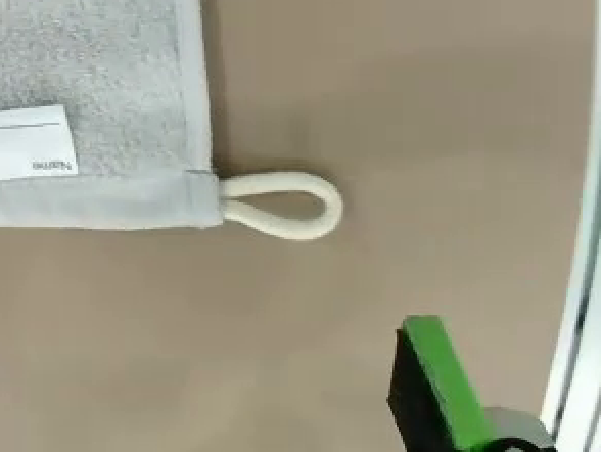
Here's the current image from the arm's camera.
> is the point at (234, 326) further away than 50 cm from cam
No
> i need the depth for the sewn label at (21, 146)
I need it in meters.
0.213 m
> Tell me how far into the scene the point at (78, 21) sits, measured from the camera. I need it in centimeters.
19.7 cm
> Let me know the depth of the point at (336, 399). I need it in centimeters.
26.8 cm
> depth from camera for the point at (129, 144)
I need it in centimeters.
21.6 cm
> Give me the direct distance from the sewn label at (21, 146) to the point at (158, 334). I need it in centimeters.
8.0 cm
